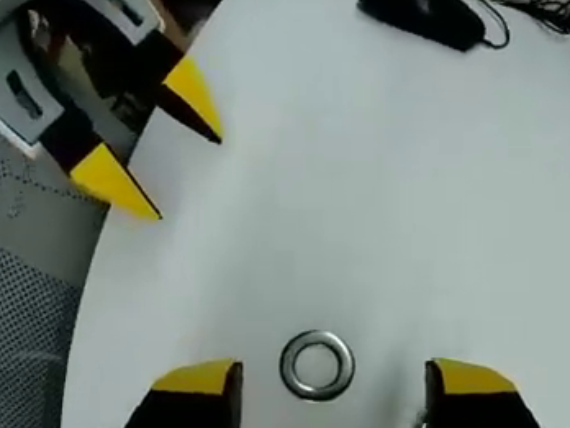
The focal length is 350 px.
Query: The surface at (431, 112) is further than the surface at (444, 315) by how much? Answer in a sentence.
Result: The surface at (431, 112) is farther by 5.2 centimetres.
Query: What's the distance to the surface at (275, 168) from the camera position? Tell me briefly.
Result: 20.3 centimetres, roughly.
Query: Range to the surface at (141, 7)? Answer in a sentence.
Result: That's 14.4 centimetres.
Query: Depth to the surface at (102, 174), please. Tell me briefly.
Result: Approximately 13.8 centimetres.
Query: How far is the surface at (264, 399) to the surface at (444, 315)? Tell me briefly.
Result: About 10.1 centimetres.
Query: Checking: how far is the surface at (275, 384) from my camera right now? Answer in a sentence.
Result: The surface at (275, 384) sits about 15.4 centimetres away.
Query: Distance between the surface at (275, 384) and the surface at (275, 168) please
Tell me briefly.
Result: Roughly 12.0 centimetres in a straight line.
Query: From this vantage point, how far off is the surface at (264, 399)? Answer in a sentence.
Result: It's about 15.2 centimetres away.
